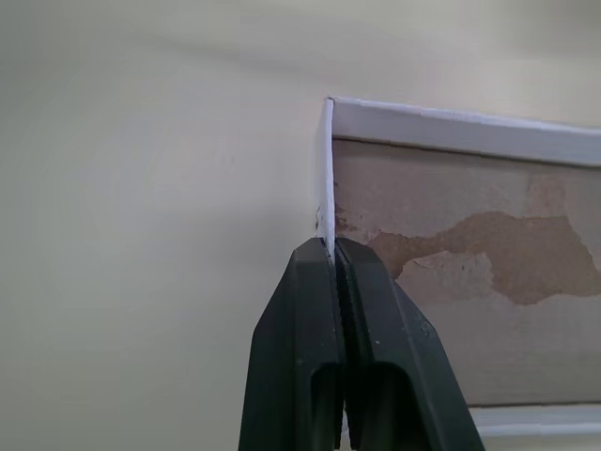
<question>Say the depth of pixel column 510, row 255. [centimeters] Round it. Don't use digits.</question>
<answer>twelve centimetres</answer>
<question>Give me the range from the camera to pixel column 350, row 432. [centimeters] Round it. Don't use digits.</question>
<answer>six centimetres</answer>
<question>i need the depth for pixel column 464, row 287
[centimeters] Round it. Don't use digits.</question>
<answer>eleven centimetres</answer>
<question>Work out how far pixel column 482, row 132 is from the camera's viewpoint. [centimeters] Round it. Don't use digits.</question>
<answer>twelve centimetres</answer>
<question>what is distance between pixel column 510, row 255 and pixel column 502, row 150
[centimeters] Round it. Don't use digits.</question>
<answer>four centimetres</answer>
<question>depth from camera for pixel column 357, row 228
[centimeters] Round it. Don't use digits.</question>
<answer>eleven centimetres</answer>
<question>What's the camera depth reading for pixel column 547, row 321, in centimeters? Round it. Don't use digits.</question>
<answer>twelve centimetres</answer>
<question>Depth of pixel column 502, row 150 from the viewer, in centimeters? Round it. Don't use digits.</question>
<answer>twelve centimetres</answer>
